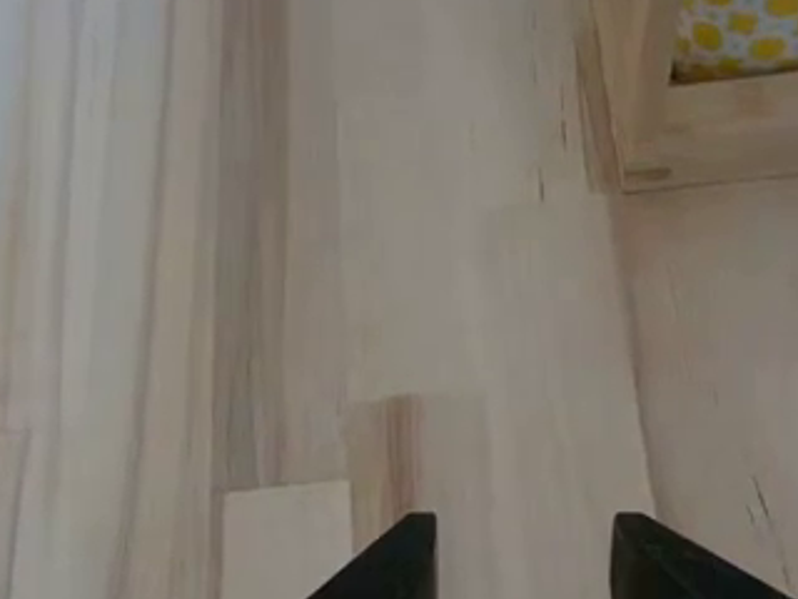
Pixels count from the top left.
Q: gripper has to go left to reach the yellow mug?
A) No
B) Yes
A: A)
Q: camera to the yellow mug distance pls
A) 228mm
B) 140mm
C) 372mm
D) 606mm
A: A)
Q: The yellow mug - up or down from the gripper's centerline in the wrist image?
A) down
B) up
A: B)
